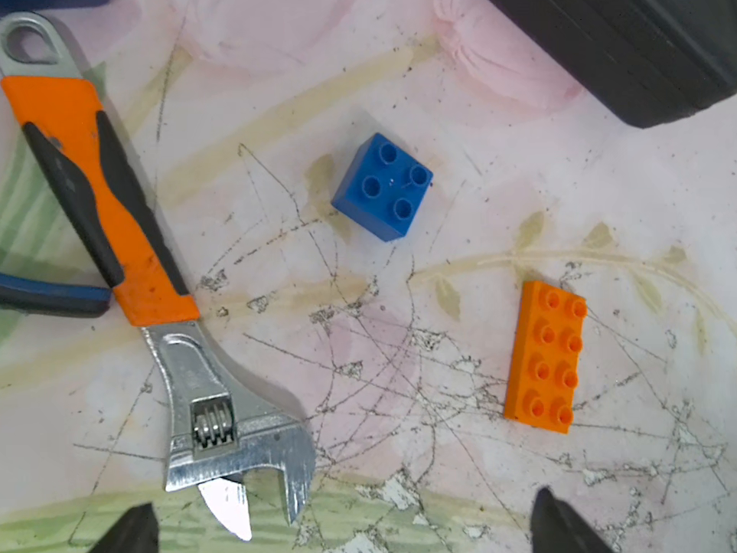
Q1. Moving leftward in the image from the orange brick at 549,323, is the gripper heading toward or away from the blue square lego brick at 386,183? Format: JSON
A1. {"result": "toward"}

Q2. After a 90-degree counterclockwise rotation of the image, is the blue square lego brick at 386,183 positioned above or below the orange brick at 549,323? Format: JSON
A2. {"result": "below"}

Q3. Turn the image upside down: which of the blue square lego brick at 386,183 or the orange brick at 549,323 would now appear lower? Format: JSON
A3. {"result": "the blue square lego brick"}

